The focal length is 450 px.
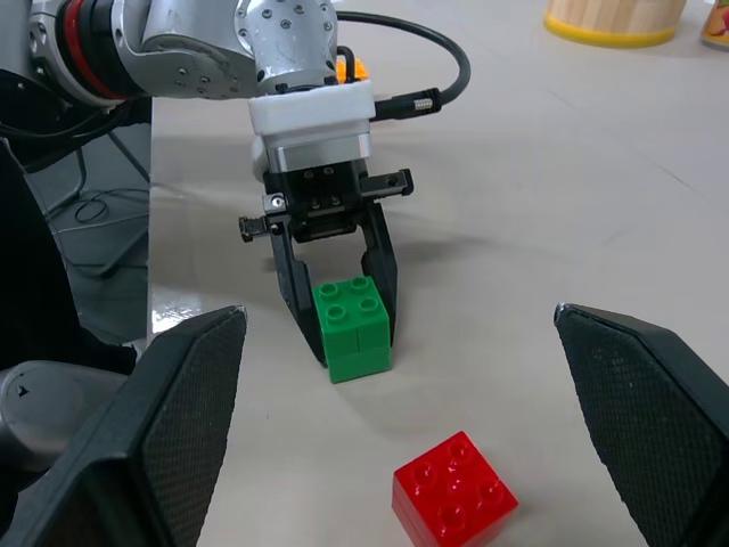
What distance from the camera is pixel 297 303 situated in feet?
0.706

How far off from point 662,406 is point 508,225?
23.5 centimetres

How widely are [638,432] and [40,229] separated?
90.1cm

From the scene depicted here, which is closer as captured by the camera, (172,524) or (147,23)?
(172,524)

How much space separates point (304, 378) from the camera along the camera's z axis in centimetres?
21.7

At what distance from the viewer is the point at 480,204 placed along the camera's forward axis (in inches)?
12.16

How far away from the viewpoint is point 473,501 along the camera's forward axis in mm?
142

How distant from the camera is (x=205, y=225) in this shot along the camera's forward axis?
0.302m

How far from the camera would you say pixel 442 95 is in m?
0.252

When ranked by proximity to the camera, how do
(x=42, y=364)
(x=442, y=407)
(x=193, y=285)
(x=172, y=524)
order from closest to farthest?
(x=172, y=524) → (x=442, y=407) → (x=193, y=285) → (x=42, y=364)

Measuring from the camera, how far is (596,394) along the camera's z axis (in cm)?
8.6

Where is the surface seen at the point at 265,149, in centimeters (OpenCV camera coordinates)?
(-4.4, -5.8, 21.1)

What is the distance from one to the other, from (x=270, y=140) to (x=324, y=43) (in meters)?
0.066

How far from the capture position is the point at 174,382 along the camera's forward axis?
65mm

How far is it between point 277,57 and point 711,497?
222 millimetres

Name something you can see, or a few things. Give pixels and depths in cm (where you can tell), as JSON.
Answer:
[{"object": "red cube", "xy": [455, 494], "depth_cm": 14.5}, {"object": "green cube", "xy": [354, 326], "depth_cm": 19.0}, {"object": "counter", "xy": [547, 184]}]

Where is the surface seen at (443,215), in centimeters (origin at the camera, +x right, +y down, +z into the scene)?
(5.5, -3.8, 30.0)
